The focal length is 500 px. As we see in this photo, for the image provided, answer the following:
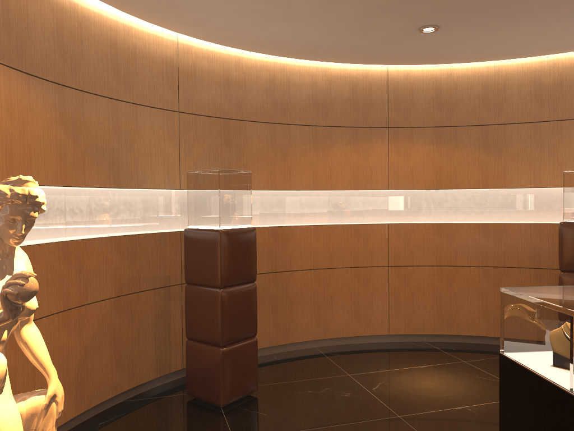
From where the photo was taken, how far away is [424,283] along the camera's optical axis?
600 cm

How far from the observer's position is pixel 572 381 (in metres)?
2.23

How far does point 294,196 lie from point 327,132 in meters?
0.85

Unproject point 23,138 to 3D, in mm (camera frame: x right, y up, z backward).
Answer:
(-1742, 507, -3291)

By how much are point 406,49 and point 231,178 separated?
2.45 m

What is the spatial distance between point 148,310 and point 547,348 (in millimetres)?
3296

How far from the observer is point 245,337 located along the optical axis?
14.2ft

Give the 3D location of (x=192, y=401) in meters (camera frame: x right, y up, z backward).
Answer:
(-0.82, -1.61, -4.32)

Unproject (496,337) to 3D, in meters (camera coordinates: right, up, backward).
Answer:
(2.50, -1.45, -5.91)

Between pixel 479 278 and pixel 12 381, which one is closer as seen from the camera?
pixel 12 381

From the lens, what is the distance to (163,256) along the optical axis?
4659mm

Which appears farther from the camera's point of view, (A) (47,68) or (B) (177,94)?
(B) (177,94)

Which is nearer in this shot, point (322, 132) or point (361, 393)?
point (361, 393)

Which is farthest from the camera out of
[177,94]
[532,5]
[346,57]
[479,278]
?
[479,278]

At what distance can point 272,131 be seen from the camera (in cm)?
552

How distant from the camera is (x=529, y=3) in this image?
4.03 m

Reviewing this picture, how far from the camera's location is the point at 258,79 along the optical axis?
5.43m

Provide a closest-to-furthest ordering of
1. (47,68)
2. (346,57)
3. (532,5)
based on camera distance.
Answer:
1. (47,68)
2. (532,5)
3. (346,57)

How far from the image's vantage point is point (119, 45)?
13.8 feet

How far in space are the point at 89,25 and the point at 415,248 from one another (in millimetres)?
4191

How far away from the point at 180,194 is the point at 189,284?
955mm

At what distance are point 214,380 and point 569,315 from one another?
283 centimetres

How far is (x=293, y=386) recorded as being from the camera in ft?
15.2
